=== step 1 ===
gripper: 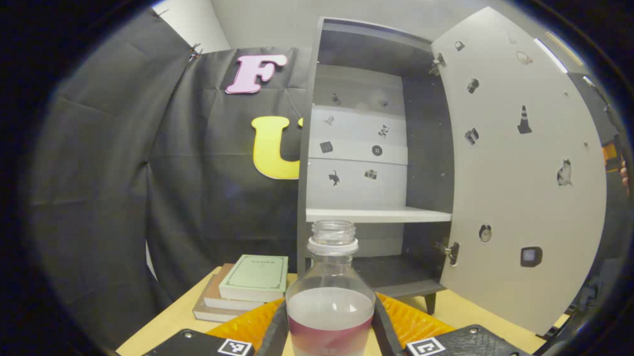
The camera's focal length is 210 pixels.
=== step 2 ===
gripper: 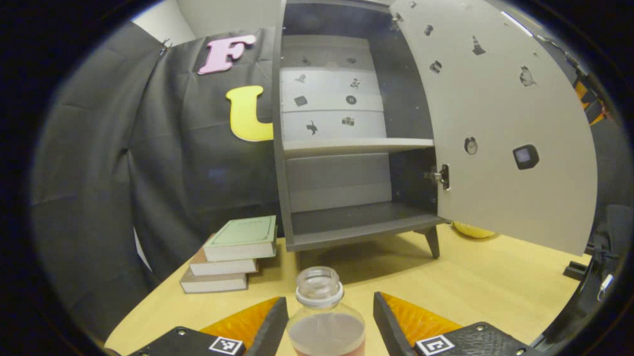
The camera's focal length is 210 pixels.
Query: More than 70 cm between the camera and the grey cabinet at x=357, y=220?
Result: no
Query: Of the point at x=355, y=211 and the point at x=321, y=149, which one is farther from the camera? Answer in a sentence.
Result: The point at x=355, y=211 is the more distant one.
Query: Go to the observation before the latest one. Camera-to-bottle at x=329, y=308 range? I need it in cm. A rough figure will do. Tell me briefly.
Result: About 9 cm.
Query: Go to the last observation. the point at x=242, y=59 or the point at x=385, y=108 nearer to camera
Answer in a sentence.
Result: The point at x=385, y=108 is closest.
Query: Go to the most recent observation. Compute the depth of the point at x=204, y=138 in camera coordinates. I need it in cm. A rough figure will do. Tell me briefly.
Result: Approximately 78 cm.
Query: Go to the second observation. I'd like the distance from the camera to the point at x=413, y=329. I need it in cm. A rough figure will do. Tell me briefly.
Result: 7 cm, roughly.
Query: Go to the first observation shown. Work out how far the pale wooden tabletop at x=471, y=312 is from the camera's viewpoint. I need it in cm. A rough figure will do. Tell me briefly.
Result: Depth: 35 cm.
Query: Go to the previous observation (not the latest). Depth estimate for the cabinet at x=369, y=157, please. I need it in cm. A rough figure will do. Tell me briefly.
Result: Maybe 70 cm.
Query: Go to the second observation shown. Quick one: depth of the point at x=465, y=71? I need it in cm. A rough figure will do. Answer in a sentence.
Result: It's 28 cm away.
